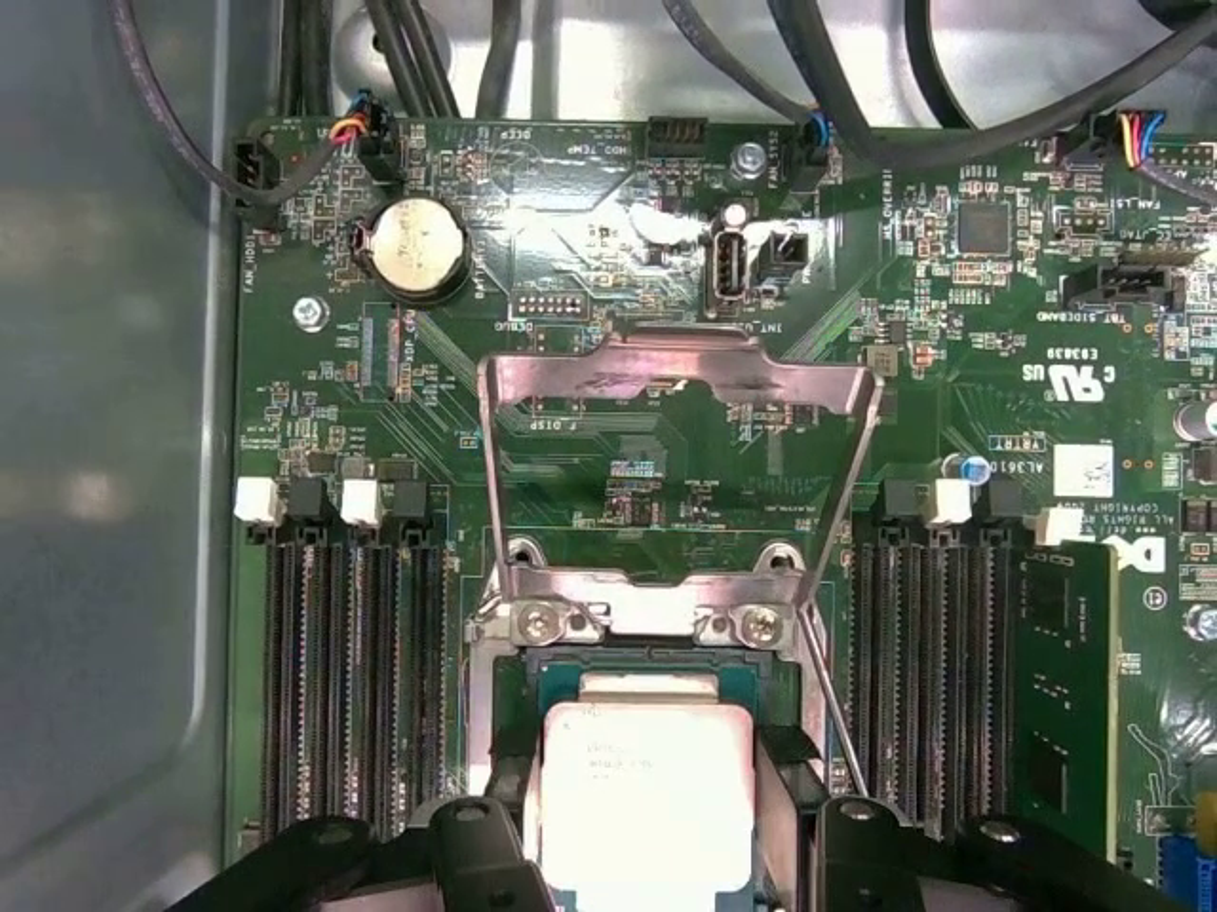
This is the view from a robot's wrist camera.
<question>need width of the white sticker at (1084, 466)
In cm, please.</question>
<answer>1.3 centimeters</answer>
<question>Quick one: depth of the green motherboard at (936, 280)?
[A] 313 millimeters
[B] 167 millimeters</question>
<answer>[B] 167 millimeters</answer>
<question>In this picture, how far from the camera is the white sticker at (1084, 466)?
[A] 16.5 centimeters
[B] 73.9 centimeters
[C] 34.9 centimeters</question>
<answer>[A] 16.5 centimeters</answer>
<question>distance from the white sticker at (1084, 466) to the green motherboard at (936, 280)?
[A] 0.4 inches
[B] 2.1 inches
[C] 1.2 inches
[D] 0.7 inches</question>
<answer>[B] 2.1 inches</answer>
